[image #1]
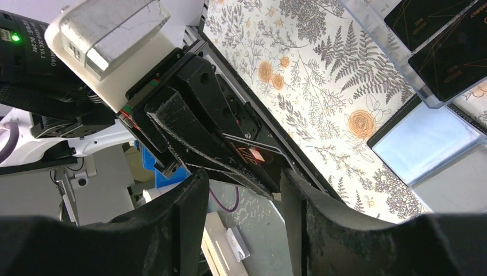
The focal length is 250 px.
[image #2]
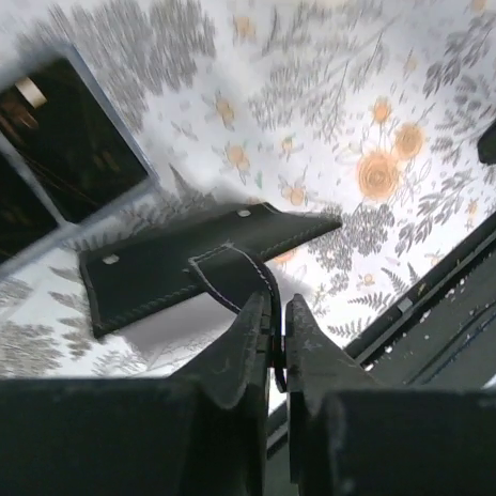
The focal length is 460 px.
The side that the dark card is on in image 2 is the left.
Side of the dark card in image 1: right.
